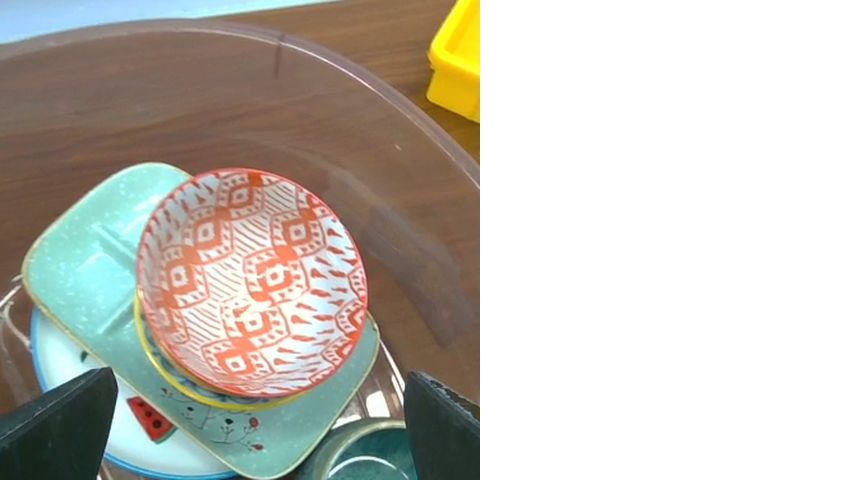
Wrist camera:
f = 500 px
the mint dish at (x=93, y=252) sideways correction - 0.118 m to the left
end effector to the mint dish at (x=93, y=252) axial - 0.164 m
